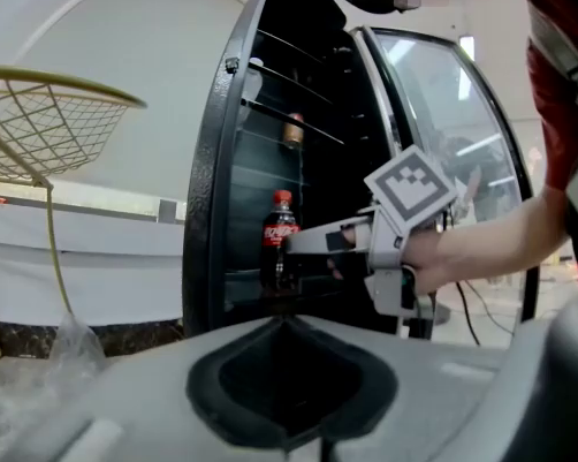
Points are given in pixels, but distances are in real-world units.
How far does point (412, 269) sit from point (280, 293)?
171 millimetres

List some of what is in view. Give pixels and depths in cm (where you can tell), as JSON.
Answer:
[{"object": "bottle", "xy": [276, 241]}, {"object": "black fridge", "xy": [214, 171], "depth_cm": 14.0}, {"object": "glass fridge door", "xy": [445, 100]}]

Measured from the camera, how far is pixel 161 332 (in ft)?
1.31

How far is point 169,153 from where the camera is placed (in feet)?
1.93

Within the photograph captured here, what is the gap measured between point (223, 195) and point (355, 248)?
0.13 meters

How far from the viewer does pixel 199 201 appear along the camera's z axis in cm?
13.3

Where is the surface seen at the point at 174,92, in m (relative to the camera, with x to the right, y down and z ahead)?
(-0.512, -0.639, 0.572)

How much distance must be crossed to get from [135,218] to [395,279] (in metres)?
0.75

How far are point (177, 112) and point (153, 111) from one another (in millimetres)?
109

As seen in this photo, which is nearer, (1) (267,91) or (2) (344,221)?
(2) (344,221)

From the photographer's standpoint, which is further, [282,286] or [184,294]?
[282,286]

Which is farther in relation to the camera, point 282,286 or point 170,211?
point 170,211

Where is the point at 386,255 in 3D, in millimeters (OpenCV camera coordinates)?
(84, 21, 140)

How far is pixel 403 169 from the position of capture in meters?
0.14

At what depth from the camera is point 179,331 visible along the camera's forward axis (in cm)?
44.1

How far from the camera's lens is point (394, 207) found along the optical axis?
5.42 inches

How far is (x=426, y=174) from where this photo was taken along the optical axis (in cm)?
12.8

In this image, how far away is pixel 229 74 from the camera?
151mm
